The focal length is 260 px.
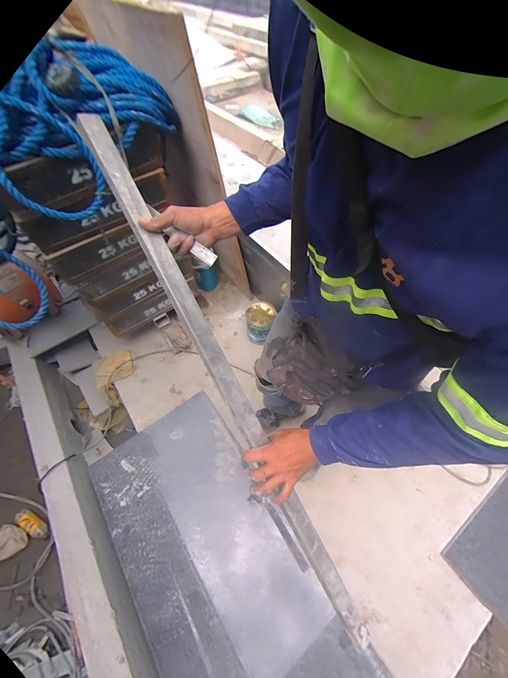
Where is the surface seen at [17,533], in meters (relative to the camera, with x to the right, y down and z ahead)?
(-1.079, 0.888, 1.182)

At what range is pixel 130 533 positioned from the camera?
3.417 ft

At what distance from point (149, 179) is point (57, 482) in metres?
1.304

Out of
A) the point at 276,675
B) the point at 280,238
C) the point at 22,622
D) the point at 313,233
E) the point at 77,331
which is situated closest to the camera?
the point at 313,233

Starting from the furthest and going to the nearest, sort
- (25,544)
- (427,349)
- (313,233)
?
(25,544), (427,349), (313,233)

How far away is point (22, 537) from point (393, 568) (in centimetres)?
159.3

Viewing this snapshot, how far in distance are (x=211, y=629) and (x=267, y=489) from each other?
828 millimetres

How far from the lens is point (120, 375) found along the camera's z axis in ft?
4.669

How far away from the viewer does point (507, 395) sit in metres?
0.214

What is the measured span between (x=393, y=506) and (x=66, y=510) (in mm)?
1370

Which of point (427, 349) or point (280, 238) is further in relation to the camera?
point (280, 238)

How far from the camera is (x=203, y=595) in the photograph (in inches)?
36.74

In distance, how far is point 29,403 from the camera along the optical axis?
132.9 centimetres

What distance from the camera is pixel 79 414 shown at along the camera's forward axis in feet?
4.913

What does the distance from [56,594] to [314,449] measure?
1421 millimetres

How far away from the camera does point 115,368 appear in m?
1.430

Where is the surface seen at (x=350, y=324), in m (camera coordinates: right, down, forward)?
(0.155, -0.023, 0.414)

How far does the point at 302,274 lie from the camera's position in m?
0.388

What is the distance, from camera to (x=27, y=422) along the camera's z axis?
1273 millimetres

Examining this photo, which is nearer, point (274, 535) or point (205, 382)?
point (274, 535)

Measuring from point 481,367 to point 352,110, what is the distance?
221mm

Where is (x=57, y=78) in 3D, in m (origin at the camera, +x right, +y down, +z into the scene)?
(-0.559, -0.740, 0.739)

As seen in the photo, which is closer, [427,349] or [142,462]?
[427,349]
